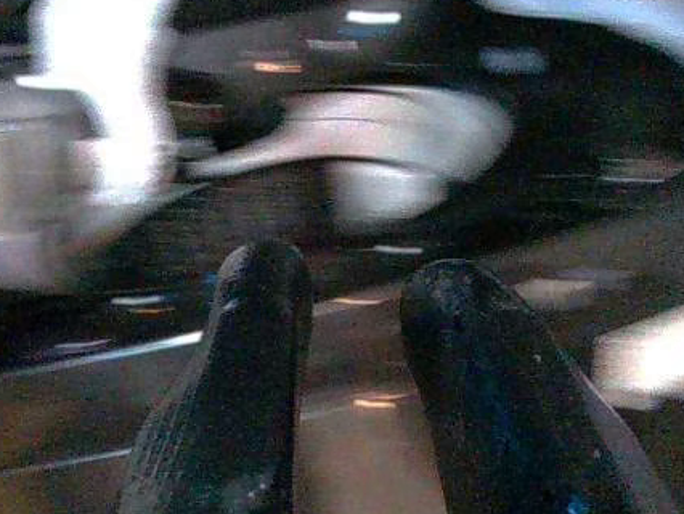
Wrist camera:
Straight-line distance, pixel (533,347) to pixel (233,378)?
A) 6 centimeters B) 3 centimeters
B
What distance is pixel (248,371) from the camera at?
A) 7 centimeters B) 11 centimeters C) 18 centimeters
A
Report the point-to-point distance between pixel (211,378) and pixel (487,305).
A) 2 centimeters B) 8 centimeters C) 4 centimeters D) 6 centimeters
C
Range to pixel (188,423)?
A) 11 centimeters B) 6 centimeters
B
